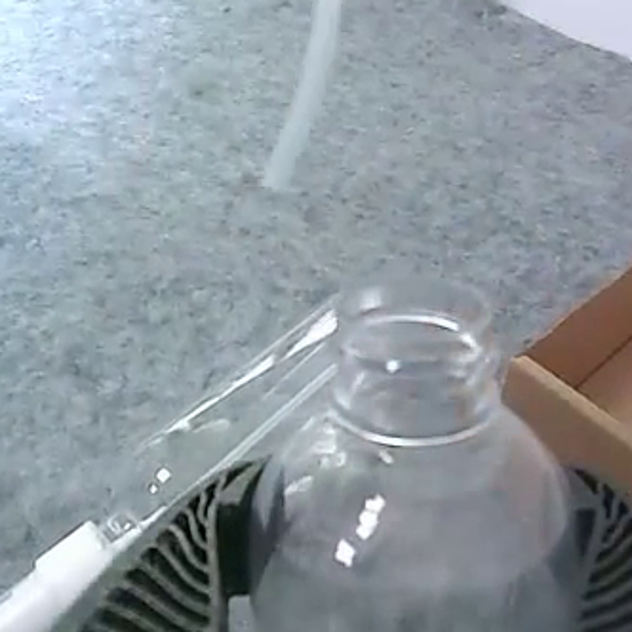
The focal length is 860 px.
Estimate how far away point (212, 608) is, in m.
0.10
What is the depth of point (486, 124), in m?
0.45
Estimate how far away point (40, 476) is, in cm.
27.6
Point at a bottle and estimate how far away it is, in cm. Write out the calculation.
Location: (414, 560)
Opposite edges: (254, 522), (568, 522)
Size in the image = 568 − 254 = 314 px
Physical size ≈ 4.2 cm
Distance from the camera = focal length × physical size ÷ size in the image = 860 × 4.2 ÷ 314 = 11.5 cm
